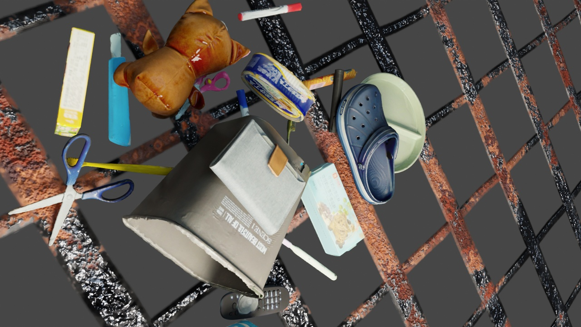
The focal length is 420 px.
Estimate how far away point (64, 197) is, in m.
0.604
